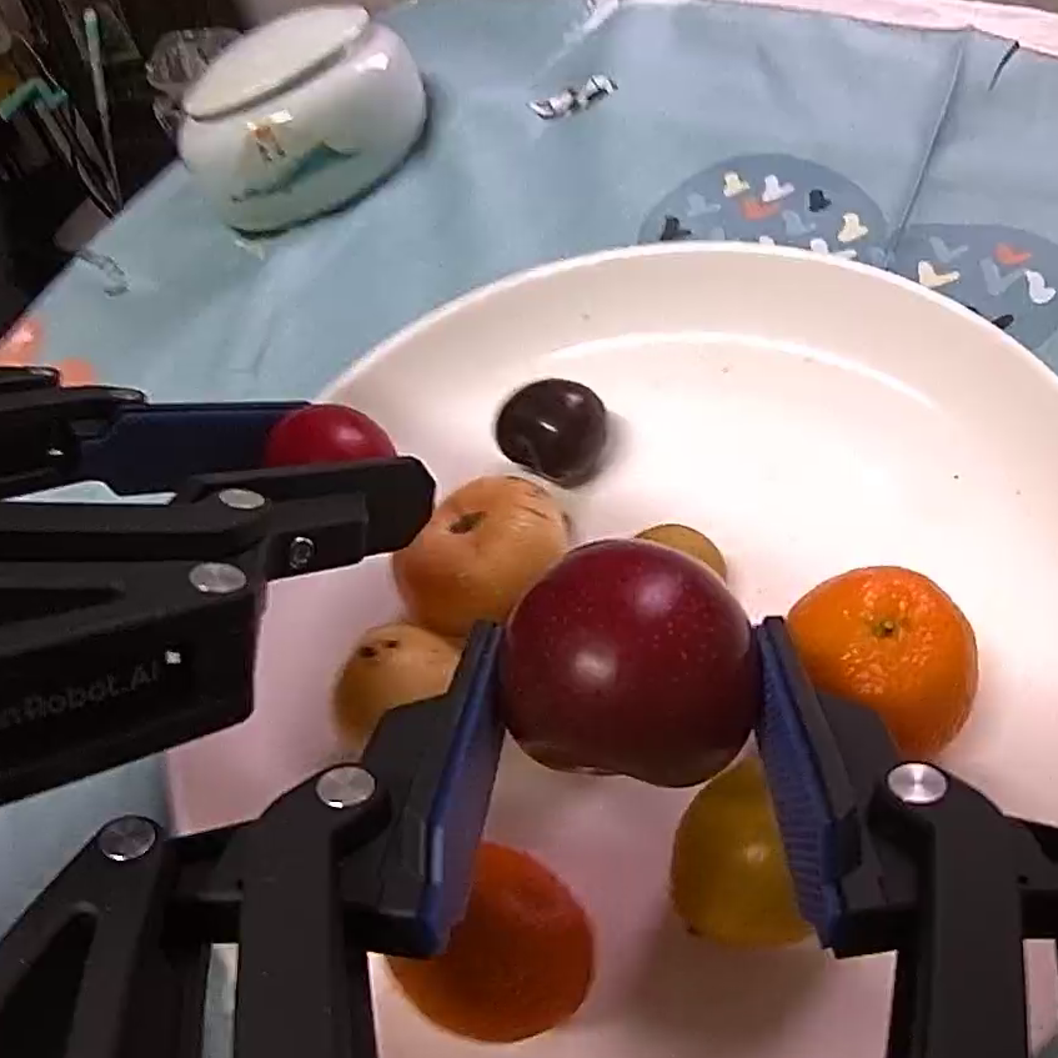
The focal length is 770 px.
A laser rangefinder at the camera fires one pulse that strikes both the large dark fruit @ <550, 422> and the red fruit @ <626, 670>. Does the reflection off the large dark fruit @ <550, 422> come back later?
yes
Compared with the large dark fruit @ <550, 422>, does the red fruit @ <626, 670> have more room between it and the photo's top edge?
yes
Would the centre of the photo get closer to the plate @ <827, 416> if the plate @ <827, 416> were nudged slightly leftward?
yes
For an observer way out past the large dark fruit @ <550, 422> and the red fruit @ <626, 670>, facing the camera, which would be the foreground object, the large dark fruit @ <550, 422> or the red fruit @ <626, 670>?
the large dark fruit
